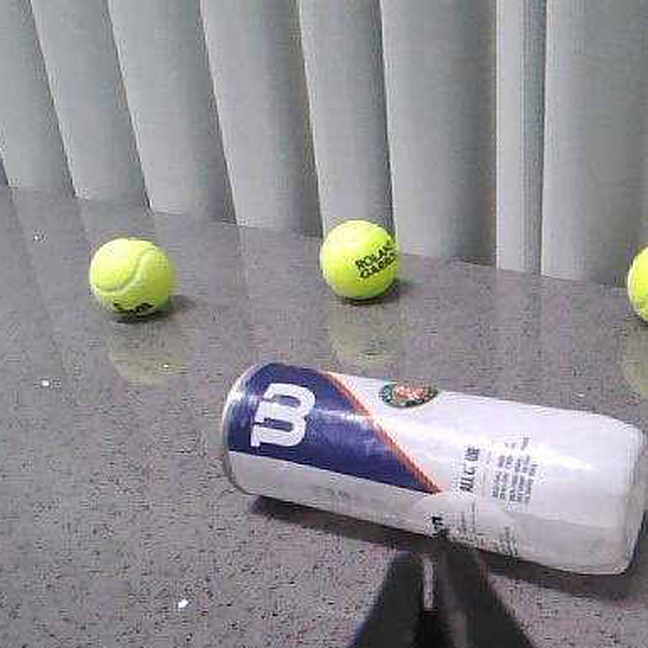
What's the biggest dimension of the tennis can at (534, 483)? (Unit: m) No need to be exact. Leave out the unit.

0.21

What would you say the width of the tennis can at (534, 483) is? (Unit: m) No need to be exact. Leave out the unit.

0.07

